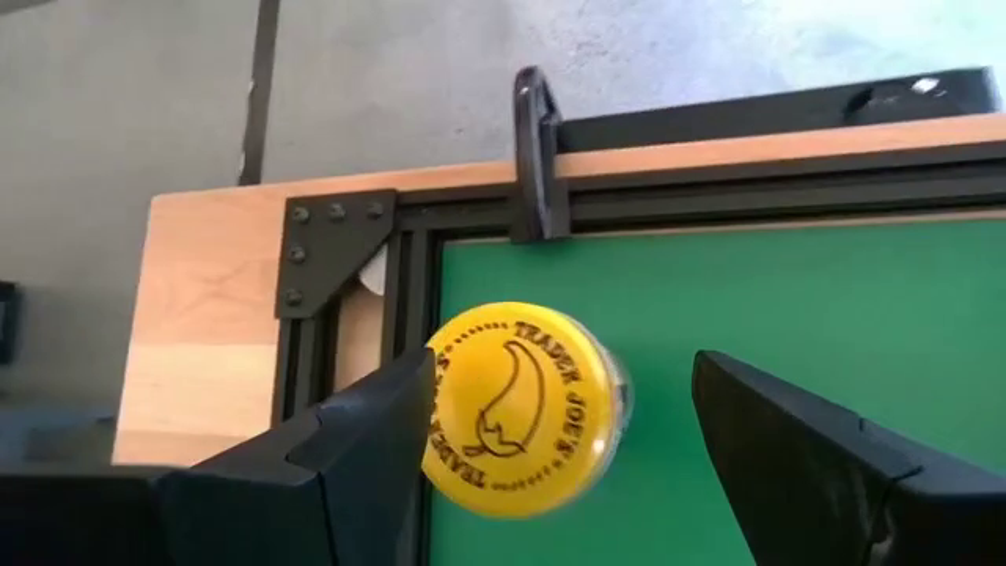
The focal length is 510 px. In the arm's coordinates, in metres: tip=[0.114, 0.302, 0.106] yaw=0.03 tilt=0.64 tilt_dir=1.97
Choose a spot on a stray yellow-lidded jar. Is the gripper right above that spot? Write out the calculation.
Stray yellow-lidded jar: at (516, 411)
Spot straight below the gripper: (556, 377)
Offset right in the image ≈ -0.009 m
Offset up in the image ≈ -0.008 m
Image right, in the arm's axes = (cos(yaw), sin(yaw)) = (cos(0.03), sin(0.03)) = (1.000, 0.030)
Image up, in the arm's axes = (-sin(yaw), cos(yaw)) = (-0.030, 1.000)
Move = offset right * image right + offset up * image up = -0.009 * (1.000, 0.030) + (-0.008) * (-0.030, 1.000) = (-0.009, -0.008) m
Target = tip + move = (0.114, 0.302) + (-0.009, -0.008) = (0.105, 0.294) m
Length of the move = sqrt((-0.009)^2 + (-0.008)^2) = 0.012 m
Lined up (within 0.02 m)? 0.012 < 0.02, so yes
